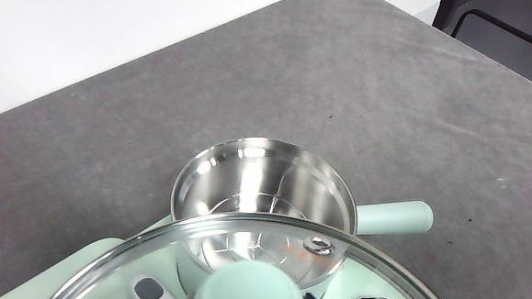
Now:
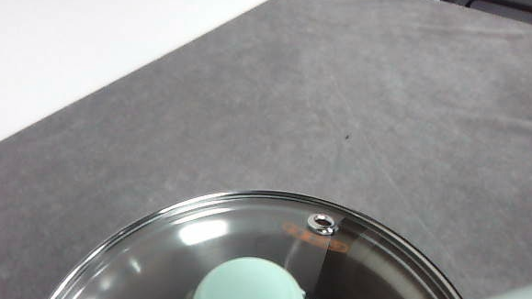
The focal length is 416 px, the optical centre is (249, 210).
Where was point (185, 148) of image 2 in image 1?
[218, 105]
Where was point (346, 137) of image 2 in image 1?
[330, 116]
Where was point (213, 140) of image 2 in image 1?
[238, 103]
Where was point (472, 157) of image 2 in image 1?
[409, 143]
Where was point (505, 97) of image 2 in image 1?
[445, 106]
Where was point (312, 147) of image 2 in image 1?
[306, 119]
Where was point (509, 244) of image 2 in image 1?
[414, 199]
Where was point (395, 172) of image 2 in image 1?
[357, 145]
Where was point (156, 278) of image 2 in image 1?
[223, 170]
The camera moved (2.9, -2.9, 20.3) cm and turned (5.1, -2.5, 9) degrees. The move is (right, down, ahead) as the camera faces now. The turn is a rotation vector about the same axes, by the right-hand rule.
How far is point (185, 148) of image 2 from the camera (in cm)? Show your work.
Match in image 1: (218, 105)
Lens distortion: small
Corrected for the turn = (218, 105) rotated by (-5.1, 2.5, -9) degrees = (224, 148)
Disparity in x = 224 - 185 = 39 px
Pixels from centre = 224 - 249 = -25 px
Depth = (focal length * move right - pixels from centre * move ahead) / disparity = (416 * 2.9 - (-25) * 20.3) / 39 = (1206.4 - (-507.5)) / 39 = 1713.9 / 39 = 43.9 cm
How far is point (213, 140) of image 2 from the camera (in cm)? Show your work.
Match in image 1: (238, 103)
Lens distortion: small
Corrected for the turn = (238, 103) rotated by (-5.1, 2.5, -9) degrees = (243, 143)
Disparity in x = 243 - 213 = 30 px
Pixels from centre = 243 - 249 = -6 px
Depth = (focal length * move right - pixels from centre * move ahead) / disparity = (416 * 2.9 - (-6) * 20.3) / 30 = (1206.4 - (-121.8)) / 30 = 1328.2 / 30 = 44.3 cm
